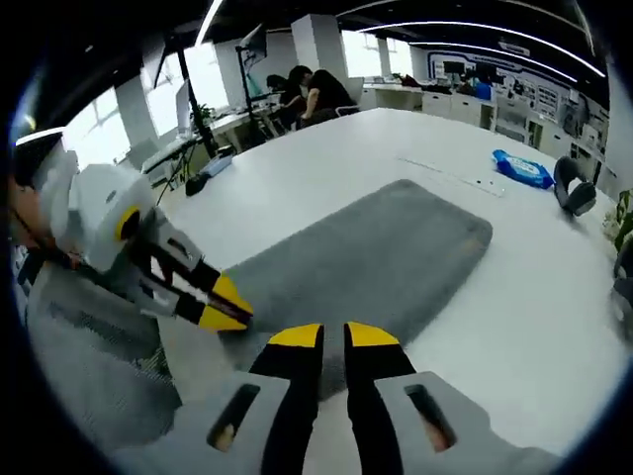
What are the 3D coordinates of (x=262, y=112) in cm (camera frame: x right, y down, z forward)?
(-71.3, -131.0, 196.8)

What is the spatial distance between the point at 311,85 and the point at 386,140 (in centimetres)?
183.2

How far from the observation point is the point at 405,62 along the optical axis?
4619mm

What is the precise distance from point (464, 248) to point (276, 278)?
0.239 m

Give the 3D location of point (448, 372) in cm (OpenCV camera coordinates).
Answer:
(10.7, 12.5, 13.0)

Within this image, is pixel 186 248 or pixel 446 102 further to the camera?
pixel 446 102

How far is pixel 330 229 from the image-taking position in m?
0.294

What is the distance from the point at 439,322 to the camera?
169mm

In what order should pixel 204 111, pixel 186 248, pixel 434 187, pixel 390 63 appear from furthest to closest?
pixel 390 63 > pixel 204 111 > pixel 434 187 > pixel 186 248

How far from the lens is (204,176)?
52.4cm

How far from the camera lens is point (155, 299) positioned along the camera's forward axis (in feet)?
0.385

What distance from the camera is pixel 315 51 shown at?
10.852 feet

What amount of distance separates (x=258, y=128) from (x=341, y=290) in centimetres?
233.4

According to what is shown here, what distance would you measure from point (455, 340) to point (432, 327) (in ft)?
0.094

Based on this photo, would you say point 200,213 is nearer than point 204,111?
Yes

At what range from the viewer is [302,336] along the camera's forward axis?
86 mm

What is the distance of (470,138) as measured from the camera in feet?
1.806

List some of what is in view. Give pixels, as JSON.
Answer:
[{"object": "blue packet", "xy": [522, 168]}]
